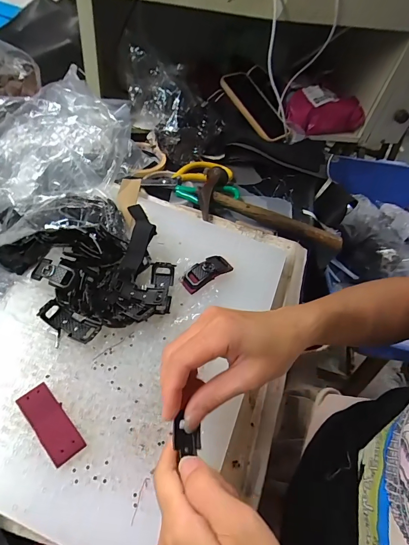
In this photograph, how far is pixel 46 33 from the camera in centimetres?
69.8

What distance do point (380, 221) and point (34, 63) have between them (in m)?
0.78

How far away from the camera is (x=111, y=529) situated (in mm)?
244

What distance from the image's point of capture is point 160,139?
604mm

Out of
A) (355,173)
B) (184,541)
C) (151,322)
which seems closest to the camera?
(184,541)

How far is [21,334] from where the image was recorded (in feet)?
1.07

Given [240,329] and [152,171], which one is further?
[152,171]

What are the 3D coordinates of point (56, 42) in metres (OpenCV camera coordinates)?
(-0.307, -0.480, 0.711)

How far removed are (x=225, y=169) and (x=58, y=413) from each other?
1.461ft

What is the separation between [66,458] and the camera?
262 mm

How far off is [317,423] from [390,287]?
187 mm

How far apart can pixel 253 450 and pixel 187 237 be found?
252mm

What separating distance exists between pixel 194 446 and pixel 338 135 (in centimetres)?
70.7

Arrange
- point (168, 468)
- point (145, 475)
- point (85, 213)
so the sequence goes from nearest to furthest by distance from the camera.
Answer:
point (168, 468) → point (145, 475) → point (85, 213)

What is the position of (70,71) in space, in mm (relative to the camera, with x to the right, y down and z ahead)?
(-254, -381, 644)

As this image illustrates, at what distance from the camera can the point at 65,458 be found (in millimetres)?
262

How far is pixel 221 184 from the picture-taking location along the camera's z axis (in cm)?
56.0

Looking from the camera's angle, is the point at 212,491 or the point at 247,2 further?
the point at 247,2

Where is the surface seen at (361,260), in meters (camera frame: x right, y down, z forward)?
(0.372, -0.029, 0.808)

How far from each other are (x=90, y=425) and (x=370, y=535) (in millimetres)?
231

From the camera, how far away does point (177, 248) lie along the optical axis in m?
0.43

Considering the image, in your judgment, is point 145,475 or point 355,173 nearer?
point 145,475

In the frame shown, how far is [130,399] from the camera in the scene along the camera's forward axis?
303mm
